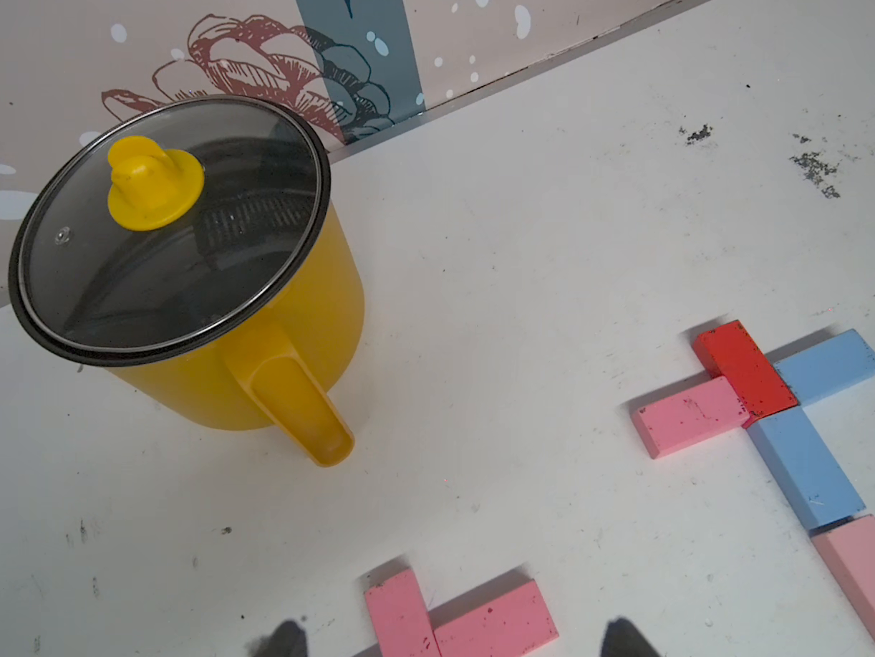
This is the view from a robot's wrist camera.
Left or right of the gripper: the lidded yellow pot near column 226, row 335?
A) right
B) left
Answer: B
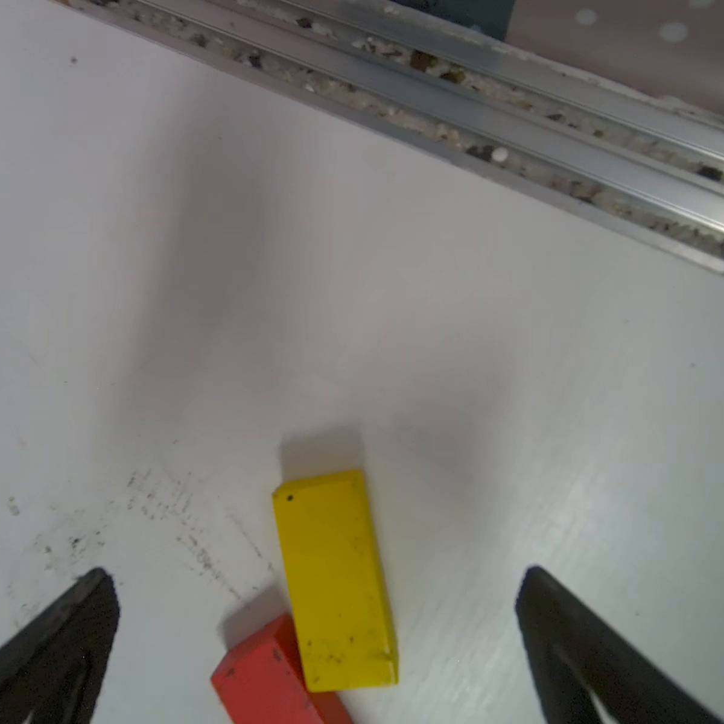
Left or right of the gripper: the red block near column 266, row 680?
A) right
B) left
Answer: B
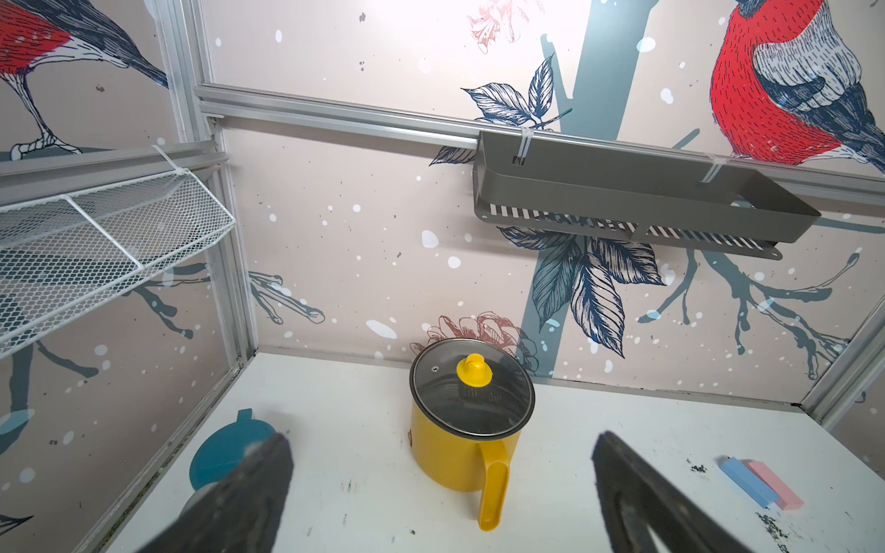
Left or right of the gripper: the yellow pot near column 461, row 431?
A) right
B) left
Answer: A
